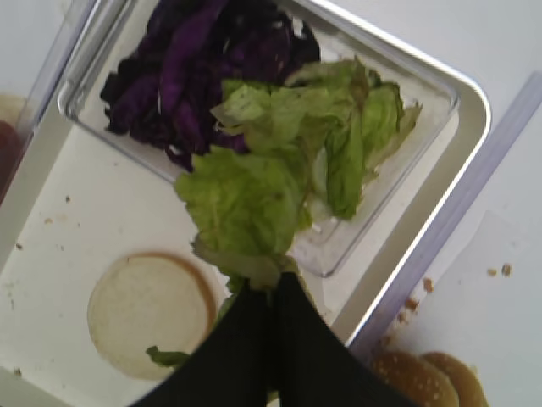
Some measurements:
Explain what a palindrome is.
A palindrome is a word or phrase that reads the same forwards and backwards, such as "level".
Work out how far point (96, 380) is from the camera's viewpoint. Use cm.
32.1 cm
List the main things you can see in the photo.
There is green lettuce, shredded purple cabbage, a clear container, a white tray, bun pieces, crumbs and a dark gripper.
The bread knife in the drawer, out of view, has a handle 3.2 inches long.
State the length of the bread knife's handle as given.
3.2 inches
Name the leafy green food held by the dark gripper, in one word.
Lettuce
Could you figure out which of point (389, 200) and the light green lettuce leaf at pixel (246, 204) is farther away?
Point (389, 200)
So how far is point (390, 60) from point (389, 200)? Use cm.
9.2 cm
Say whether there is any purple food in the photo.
Yes, there is.
